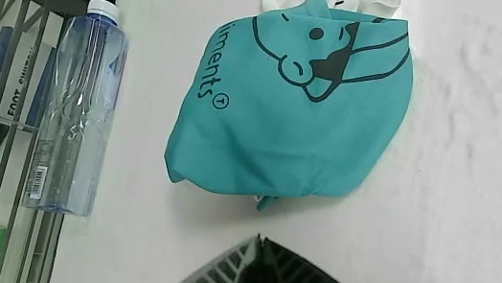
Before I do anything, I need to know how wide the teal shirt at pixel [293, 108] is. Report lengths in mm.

152 millimetres

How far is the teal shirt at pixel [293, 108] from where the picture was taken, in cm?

I'd say 29.5 centimetres.

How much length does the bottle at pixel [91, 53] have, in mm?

Around 231 millimetres, longest side.

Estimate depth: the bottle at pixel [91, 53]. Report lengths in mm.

Its depth is about 472 millimetres.

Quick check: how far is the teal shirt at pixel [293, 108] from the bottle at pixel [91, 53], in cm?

~29.3 centimetres

